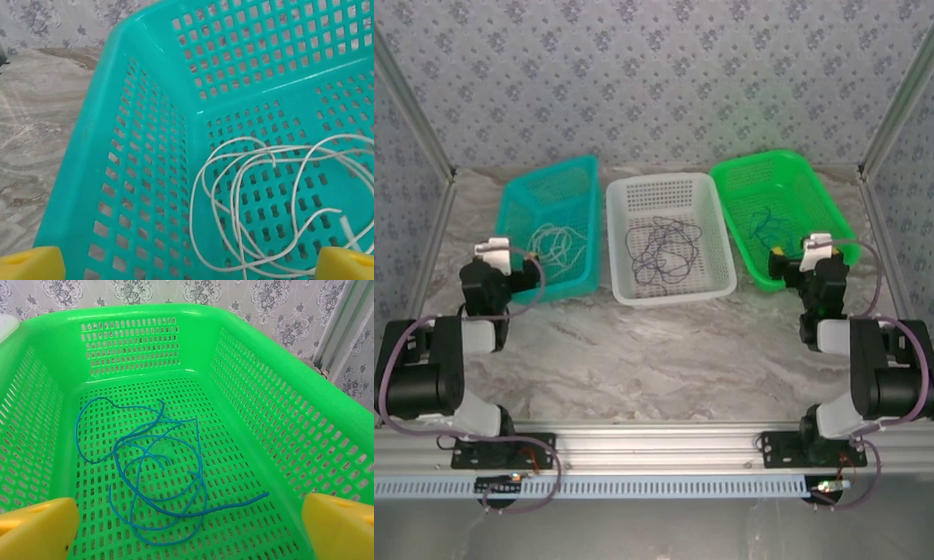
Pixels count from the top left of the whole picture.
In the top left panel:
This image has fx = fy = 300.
The surface at (292, 229) lies at a distance from the surface at (199, 209) of about 61 mm.
The camera sees the surface at (199, 209) at a depth of 204 mm.
The surface at (192, 180) lies at a distance from the surface at (226, 53) of about 109 mm.
From the surface at (334, 159) to the surface at (51, 24) it is 401 mm.
